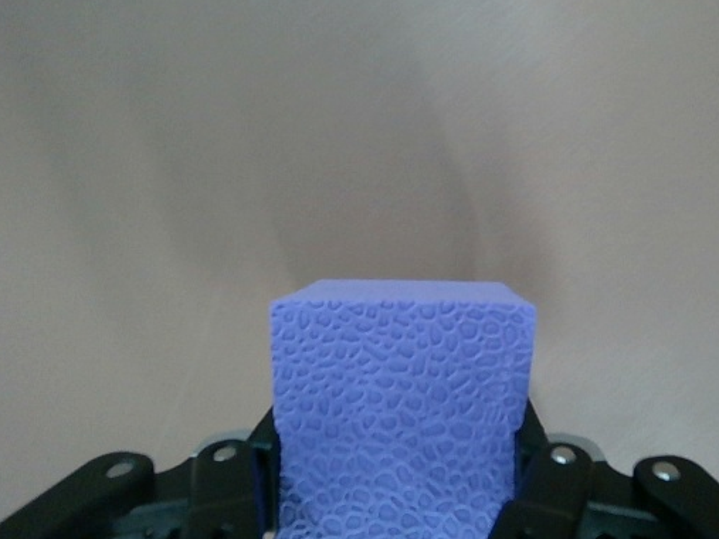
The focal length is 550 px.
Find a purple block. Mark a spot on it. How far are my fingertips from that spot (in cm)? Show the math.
Where the fingertips would meet: at (406, 423), depth ≈ 16.4 cm
Purple block: at (400, 376), depth ≈ 12.9 cm
Forward = object depth - fingertip depth = 12.9 - 16.4 = -3.5 cm
Right of the fingertips ≈ 0.1 cm
Down from the fingertips ≈ -2.4 cm
Straight-line distance = sqrt(forward^2 + right^2 + down^2) = sqrt((-3.5)^2 + 0.1^2 + (-2.4)^2) = 4.2 cm
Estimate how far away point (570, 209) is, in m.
0.207
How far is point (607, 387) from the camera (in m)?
0.205
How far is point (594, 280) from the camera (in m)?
0.206
